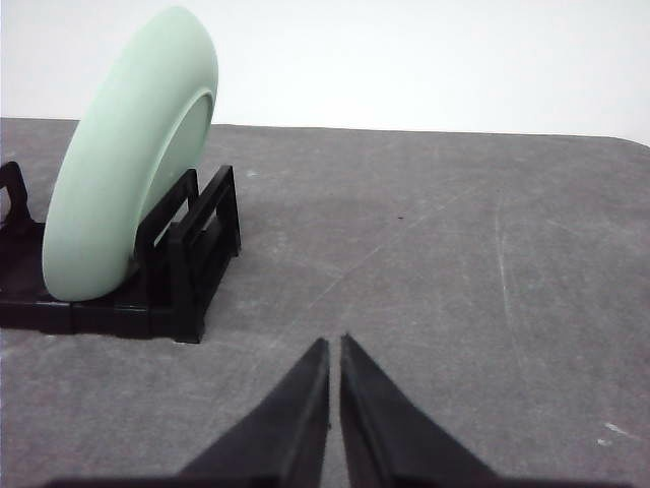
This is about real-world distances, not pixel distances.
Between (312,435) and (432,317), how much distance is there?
254 millimetres

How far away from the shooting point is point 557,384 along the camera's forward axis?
0.278 m

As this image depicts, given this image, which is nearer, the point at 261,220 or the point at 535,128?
the point at 261,220

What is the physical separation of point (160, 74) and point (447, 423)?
0.779 feet

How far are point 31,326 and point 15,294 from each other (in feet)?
0.137

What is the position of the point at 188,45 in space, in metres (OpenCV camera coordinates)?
(-0.081, -0.109, 0.256)

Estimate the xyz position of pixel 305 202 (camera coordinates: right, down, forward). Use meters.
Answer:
(-0.030, -0.042, 0.483)

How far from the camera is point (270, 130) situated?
2.261ft

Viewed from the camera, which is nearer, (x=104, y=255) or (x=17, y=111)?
(x=104, y=255)

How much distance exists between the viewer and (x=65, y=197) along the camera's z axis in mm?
214

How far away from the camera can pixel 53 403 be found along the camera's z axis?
0.257 metres

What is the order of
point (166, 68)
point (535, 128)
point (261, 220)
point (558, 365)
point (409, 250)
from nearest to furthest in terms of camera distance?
point (166, 68) → point (558, 365) → point (409, 250) → point (261, 220) → point (535, 128)

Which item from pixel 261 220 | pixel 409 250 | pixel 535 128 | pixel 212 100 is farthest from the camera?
pixel 535 128

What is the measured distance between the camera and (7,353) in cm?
28.9

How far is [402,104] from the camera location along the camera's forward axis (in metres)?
0.675

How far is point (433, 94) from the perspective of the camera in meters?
0.666

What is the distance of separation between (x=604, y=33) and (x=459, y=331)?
531 mm

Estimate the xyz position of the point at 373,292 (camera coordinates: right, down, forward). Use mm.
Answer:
(30, 38, 353)

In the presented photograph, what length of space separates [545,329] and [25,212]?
417mm

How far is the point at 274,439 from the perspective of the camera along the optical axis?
76 millimetres

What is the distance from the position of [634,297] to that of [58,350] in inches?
16.16

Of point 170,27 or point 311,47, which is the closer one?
point 170,27

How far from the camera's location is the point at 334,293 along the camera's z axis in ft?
1.150
